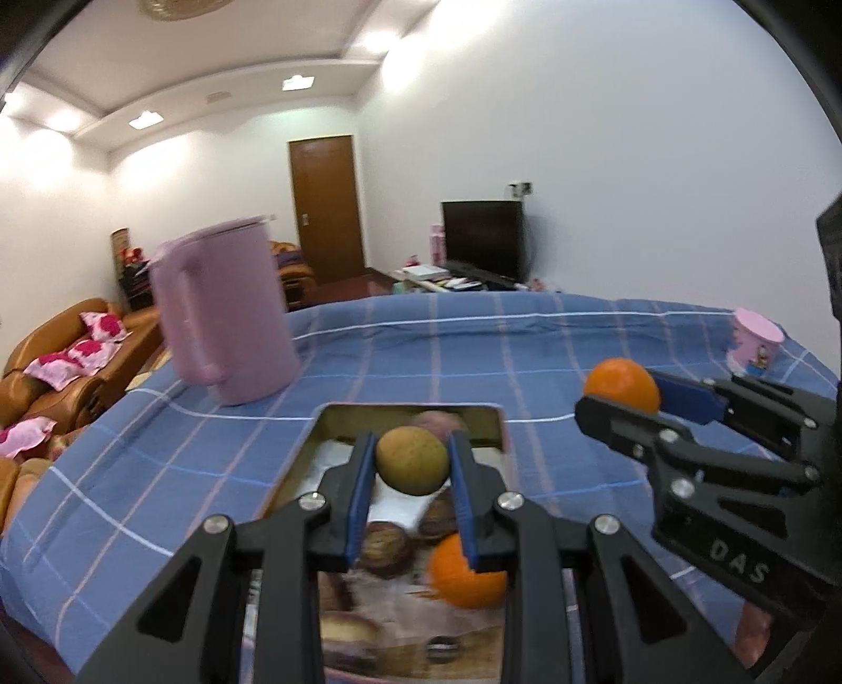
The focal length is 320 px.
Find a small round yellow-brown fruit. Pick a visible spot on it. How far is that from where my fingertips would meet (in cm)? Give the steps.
Where the fingertips would meet: at (411, 443), depth ≈ 13.1 cm
Small round yellow-brown fruit: at (413, 464), depth ≈ 10.4 cm
Ahead = object depth − fingertip depth = 10.4 − 13.1 = -2.7 cm
Right of the fingertips ≈ 0.1 cm
Down from the fingertips ≈ 0.0 cm
Distance = √(ahead² + right² + down²) = √((-2.7)² + 0.1² + 0.0²) = 2.7 cm
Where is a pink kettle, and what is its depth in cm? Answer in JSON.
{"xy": [220, 302], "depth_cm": 30.4}
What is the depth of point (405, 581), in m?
0.162
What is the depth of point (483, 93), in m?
1.467
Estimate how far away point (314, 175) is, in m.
3.643
